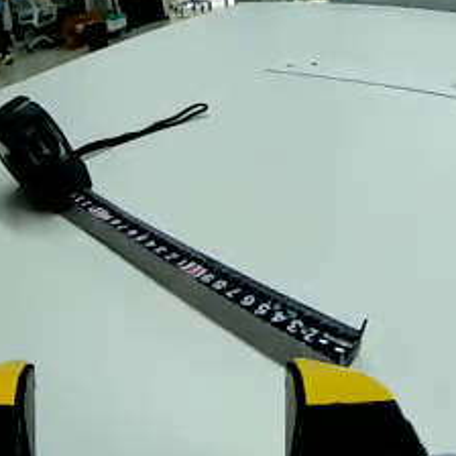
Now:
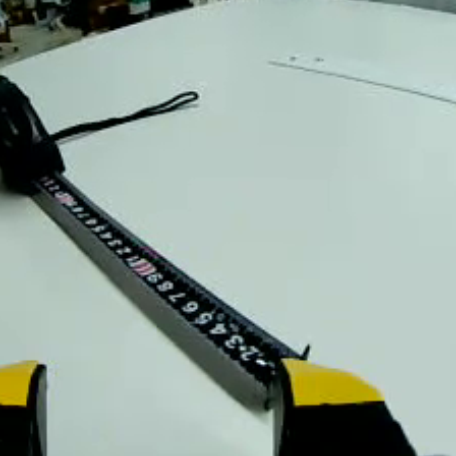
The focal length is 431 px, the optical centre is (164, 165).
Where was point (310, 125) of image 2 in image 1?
[318, 127]
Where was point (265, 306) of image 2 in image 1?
[312, 293]
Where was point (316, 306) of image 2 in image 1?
[357, 288]
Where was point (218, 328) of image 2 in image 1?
[278, 316]
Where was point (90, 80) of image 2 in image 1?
[94, 98]
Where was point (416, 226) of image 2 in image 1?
[431, 211]
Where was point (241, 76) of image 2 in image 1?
[242, 85]
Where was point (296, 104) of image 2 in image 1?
[301, 109]
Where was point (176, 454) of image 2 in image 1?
[260, 435]
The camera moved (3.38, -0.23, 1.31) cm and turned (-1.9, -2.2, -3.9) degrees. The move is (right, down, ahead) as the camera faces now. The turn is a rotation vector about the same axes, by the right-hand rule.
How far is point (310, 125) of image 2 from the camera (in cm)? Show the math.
Match in image 1: (318, 127)
Lens distortion: too large to triangulate
Depth by eye ≈ 37.5 cm
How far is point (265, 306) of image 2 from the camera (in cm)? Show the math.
Match in image 1: (312, 293)
Lens distortion: too large to triangulate
Depth by eye ≈ 20.5 cm
